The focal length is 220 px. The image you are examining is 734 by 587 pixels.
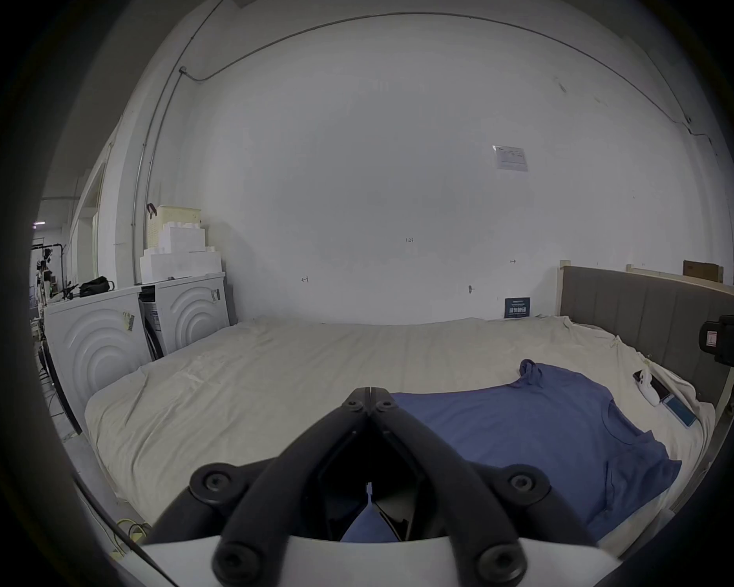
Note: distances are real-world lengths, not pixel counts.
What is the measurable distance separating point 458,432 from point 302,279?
1192 mm

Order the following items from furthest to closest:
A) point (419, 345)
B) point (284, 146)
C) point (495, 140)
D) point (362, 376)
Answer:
point (284, 146)
point (495, 140)
point (419, 345)
point (362, 376)

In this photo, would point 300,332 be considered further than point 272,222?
No

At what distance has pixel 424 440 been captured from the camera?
0.065 metres

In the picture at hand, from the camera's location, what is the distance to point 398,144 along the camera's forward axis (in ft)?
3.613

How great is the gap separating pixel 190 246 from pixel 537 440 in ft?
5.676

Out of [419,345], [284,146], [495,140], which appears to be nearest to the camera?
[419,345]

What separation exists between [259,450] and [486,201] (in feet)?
4.657

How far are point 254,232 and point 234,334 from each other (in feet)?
2.361

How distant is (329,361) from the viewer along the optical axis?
2.481ft

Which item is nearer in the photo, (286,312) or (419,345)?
(419,345)

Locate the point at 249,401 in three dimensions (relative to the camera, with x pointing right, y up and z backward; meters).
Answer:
(-0.315, -0.291, -0.501)

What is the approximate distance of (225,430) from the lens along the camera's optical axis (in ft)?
1.244

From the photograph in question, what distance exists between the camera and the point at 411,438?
2.61 inches

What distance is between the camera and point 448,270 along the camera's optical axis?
1172 millimetres

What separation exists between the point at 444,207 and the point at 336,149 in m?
0.737

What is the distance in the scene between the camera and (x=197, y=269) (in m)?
1.131

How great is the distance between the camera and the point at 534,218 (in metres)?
1.020

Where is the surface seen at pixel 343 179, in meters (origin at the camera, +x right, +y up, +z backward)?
(-0.141, 0.671, -1.198)

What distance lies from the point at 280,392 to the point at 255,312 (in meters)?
1.062

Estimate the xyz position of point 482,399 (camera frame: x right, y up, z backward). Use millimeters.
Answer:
(287, -266, -467)

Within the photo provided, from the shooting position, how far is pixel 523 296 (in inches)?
43.46

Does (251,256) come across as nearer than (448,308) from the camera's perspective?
No
